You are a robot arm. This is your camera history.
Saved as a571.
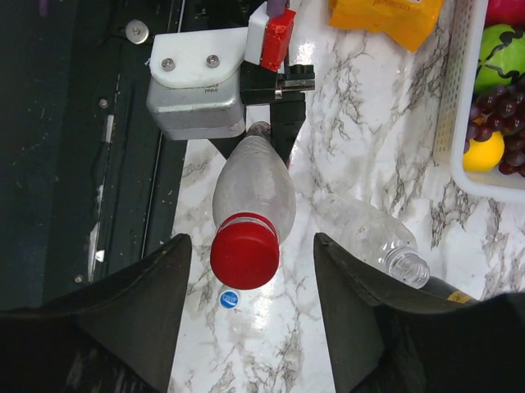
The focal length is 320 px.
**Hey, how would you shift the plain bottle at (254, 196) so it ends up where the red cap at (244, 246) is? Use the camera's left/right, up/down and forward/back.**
Left 0.3 cm, down 2.2 cm, back 4.0 cm.

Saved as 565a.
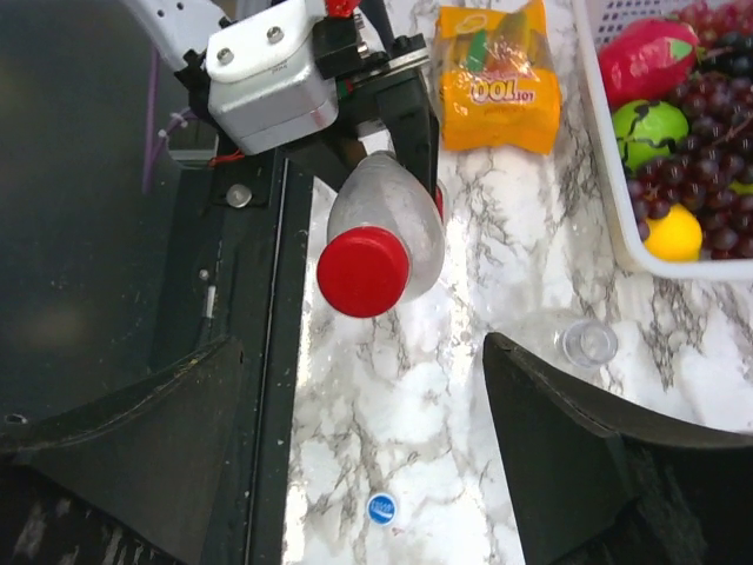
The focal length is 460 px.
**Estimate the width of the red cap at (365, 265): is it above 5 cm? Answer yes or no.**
No.

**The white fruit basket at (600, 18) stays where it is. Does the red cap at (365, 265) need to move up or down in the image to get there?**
Up.

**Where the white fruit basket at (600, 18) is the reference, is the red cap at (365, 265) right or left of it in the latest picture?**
Left.

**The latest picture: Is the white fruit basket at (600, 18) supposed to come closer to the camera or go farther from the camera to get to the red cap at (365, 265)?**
Closer.

